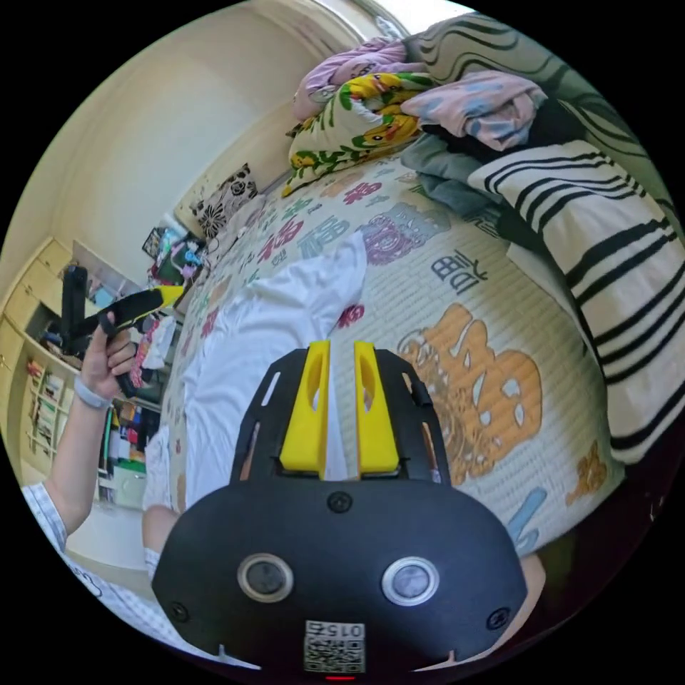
lens-to-surface at <372, 293> distance: 293 millimetres
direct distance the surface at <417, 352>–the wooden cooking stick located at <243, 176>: no wooden cooking stick in view
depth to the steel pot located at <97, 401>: can't see any steel pot
shirt visible: yes
